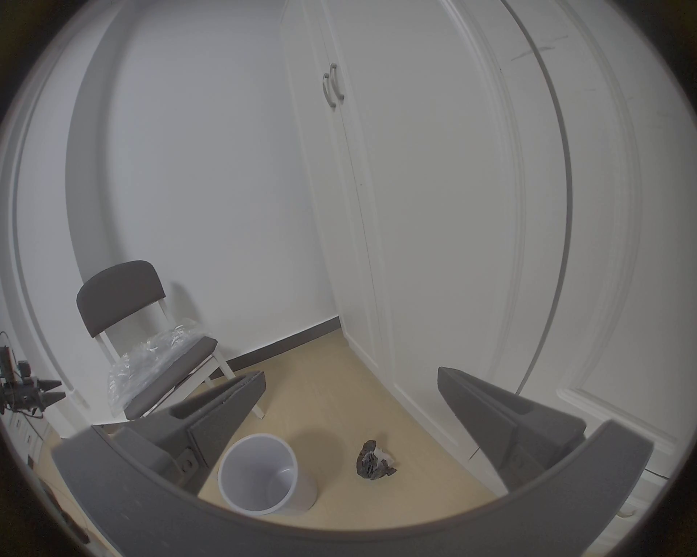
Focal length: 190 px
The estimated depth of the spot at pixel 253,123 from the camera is 69.4 cm.
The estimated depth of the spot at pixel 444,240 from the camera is 26.5 cm.
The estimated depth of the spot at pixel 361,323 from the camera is 71.1 cm.
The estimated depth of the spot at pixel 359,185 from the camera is 40.9 cm.
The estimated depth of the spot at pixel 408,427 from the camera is 55.8 cm.
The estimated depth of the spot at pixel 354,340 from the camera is 86.2 cm.
